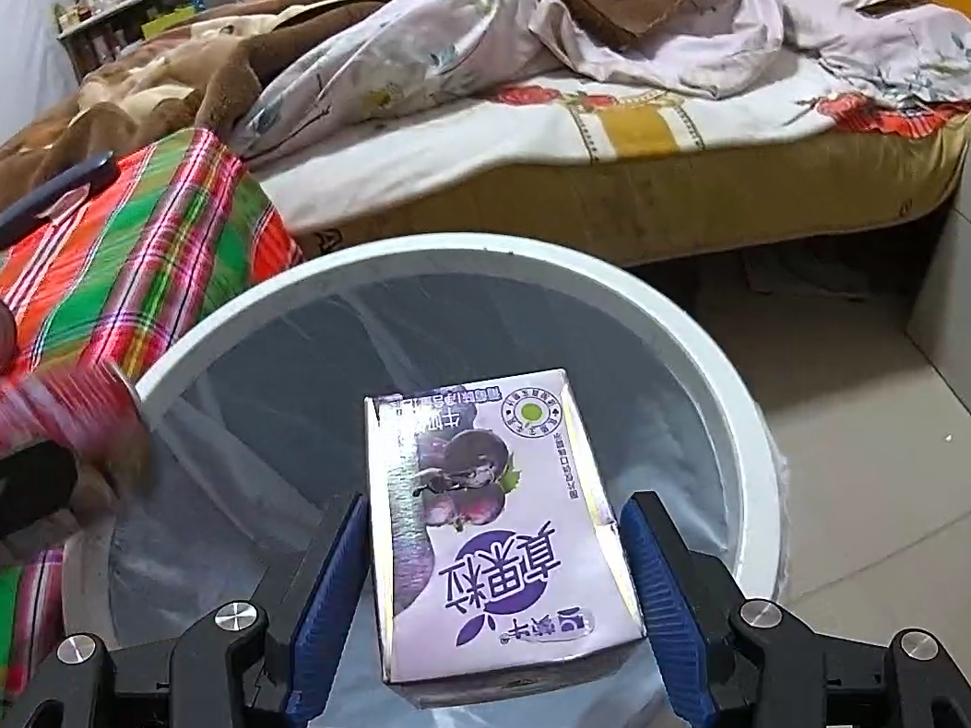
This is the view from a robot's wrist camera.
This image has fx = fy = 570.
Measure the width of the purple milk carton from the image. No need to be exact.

2 inches, roughly.

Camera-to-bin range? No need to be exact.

Close to 7 inches.

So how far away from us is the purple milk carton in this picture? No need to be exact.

Roughly 4 inches.

